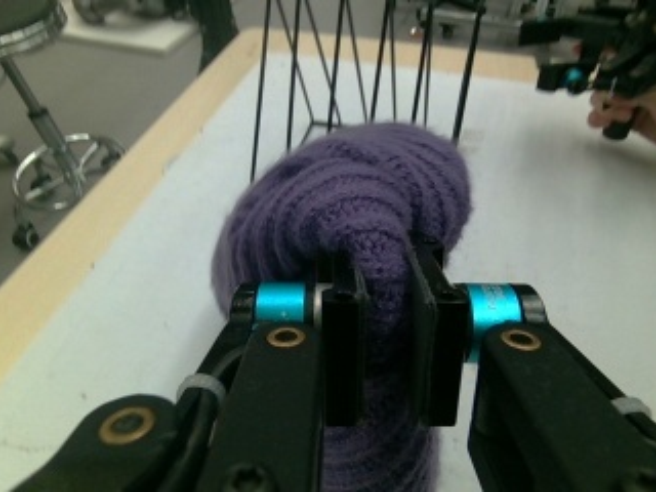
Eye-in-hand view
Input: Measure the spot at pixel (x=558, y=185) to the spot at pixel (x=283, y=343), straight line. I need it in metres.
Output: 0.440m
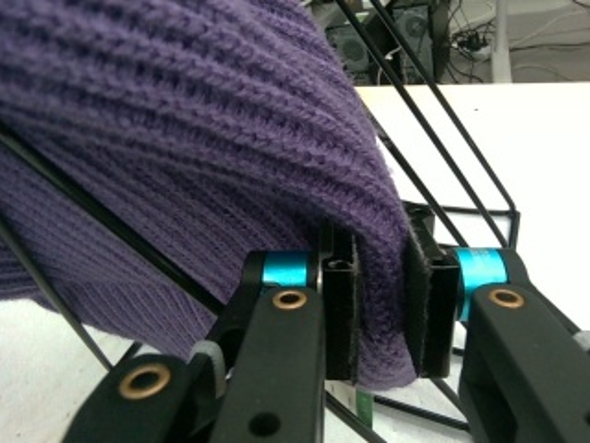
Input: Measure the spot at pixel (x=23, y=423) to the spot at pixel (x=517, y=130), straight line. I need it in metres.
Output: 0.359m
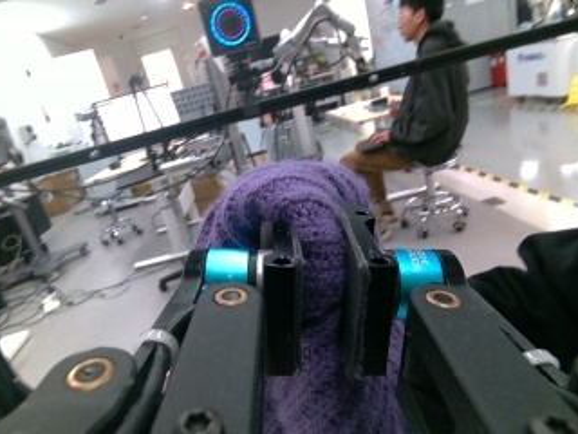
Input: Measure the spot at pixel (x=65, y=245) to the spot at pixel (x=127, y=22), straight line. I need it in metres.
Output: 2.813m
